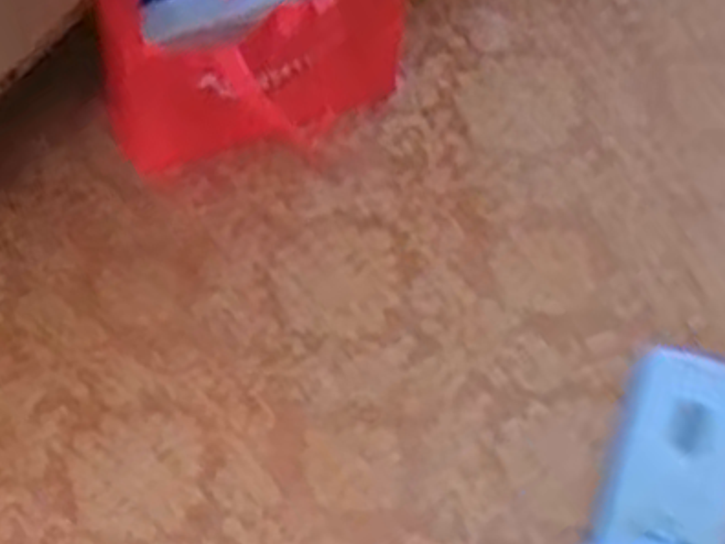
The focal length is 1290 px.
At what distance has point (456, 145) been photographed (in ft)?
4.663

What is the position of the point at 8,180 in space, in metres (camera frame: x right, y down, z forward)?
(-0.382, -0.099, 1.369)

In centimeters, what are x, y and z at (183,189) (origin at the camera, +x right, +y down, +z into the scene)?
(-19.1, -8.8, 136.9)

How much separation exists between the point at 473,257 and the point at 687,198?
9.17 inches

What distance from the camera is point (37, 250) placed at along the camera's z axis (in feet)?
4.460

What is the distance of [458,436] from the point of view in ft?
4.151

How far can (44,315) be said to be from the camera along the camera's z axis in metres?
1.325

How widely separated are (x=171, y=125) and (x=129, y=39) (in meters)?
0.111

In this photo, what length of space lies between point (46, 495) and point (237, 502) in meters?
0.187

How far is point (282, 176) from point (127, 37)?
0.225m

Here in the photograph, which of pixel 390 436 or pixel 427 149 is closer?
pixel 390 436

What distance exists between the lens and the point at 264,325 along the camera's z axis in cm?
131.1

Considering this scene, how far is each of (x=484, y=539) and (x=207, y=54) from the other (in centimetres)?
54.1

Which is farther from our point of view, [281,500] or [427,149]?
[427,149]

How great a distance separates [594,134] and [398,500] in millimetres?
471

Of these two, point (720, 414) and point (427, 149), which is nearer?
point (720, 414)

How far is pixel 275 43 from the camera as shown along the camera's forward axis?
1281 mm

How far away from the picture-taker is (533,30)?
150.5 centimetres

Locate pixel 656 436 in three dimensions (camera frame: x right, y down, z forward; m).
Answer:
(0.275, 0.155, 1.227)

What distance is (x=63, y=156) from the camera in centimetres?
137.5

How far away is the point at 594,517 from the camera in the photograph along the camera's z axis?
1.200 m
